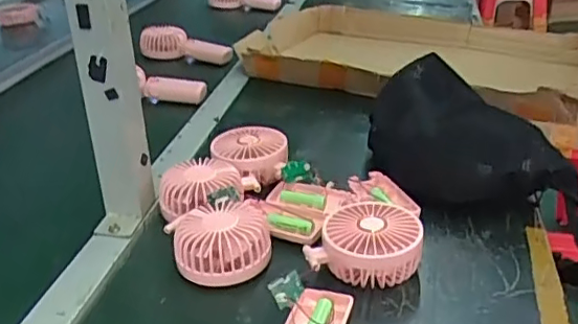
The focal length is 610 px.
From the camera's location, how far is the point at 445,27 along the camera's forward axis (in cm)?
117.7

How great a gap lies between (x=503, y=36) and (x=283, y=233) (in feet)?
2.24

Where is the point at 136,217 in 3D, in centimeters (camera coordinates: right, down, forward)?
(-16.2, 6.0, 65.3)

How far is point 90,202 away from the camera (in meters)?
0.65

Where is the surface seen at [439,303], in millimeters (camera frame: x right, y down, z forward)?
(129, 122, 528)

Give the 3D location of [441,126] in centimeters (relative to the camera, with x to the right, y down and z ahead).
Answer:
(17.1, -3.9, 68.8)

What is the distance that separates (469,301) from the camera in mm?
526

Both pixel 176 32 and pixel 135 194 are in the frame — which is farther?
pixel 176 32

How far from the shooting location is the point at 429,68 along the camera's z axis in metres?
0.77

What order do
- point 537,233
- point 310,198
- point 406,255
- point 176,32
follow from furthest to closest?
1. point 176,32
2. point 310,198
3. point 537,233
4. point 406,255

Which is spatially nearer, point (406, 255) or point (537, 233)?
point (406, 255)

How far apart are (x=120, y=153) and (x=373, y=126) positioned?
0.32 metres

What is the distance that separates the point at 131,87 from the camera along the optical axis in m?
0.60

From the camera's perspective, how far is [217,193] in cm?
62.9

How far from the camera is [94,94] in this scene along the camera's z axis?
1.933ft

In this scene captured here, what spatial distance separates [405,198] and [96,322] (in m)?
0.33

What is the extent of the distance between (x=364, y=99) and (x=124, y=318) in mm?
540

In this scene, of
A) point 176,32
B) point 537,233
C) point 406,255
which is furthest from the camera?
point 176,32

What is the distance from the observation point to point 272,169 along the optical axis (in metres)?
0.69

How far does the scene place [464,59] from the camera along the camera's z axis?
3.732 feet

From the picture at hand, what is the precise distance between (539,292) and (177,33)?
867mm

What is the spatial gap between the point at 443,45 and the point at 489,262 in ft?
2.23

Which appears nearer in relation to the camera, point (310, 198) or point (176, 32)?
point (310, 198)
